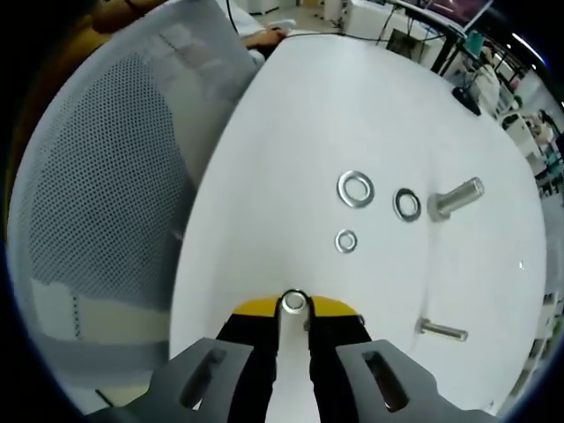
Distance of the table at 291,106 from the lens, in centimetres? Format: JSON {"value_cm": 19.1}
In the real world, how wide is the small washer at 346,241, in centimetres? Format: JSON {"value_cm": 2.0}
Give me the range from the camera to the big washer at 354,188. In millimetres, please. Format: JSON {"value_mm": 162}
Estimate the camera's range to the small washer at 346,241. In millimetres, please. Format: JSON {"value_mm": 149}
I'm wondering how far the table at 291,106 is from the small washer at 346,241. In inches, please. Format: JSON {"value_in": 6.3}
